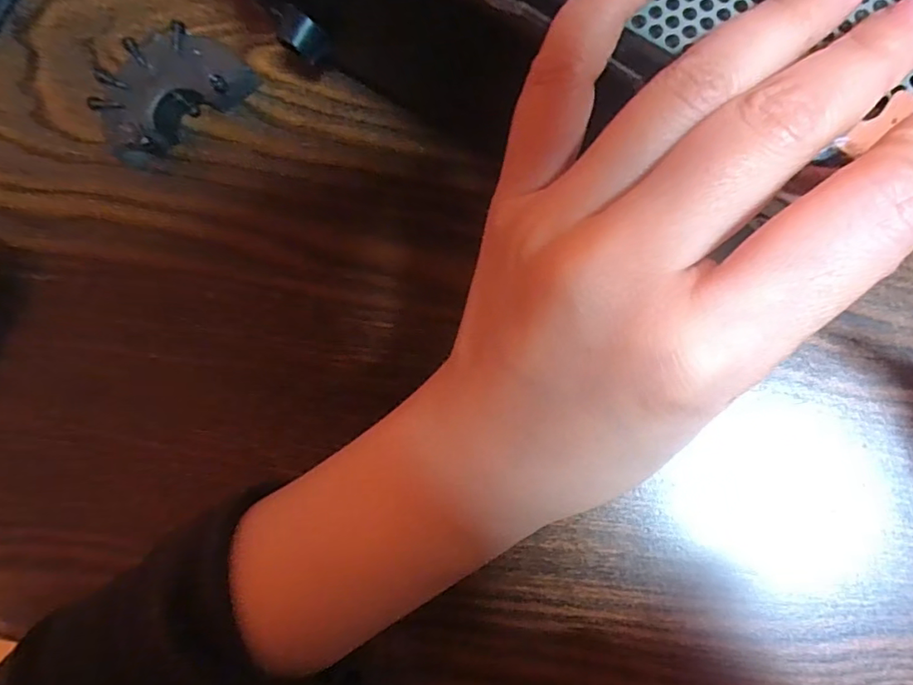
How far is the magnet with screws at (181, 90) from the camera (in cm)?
20.8
